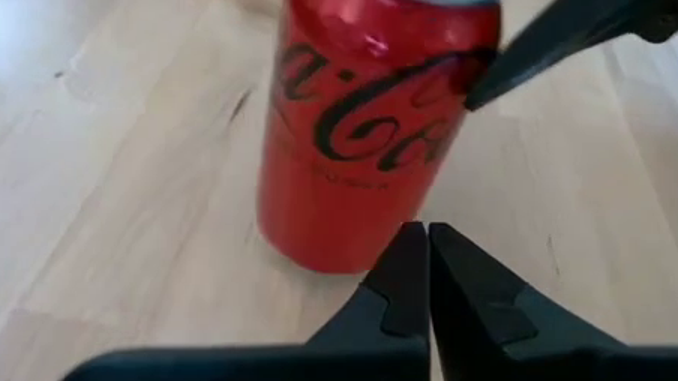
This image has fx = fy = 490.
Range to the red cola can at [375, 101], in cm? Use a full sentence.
From the lens, the red cola can at [375, 101] is about 12.4 cm away.
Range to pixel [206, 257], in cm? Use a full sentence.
From the lens, pixel [206, 257] is about 19.7 cm away.
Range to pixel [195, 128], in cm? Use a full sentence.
From the lens, pixel [195, 128] is about 23.8 cm away.
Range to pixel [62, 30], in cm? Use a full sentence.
From the lens, pixel [62, 30] is about 26.5 cm away.
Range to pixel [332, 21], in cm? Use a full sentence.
From the lens, pixel [332, 21] is about 11.6 cm away.
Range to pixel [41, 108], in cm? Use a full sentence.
From the lens, pixel [41, 108] is about 22.9 cm away.
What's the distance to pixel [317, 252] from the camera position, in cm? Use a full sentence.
Looking through the camera, pixel [317, 252] is about 17.8 cm away.
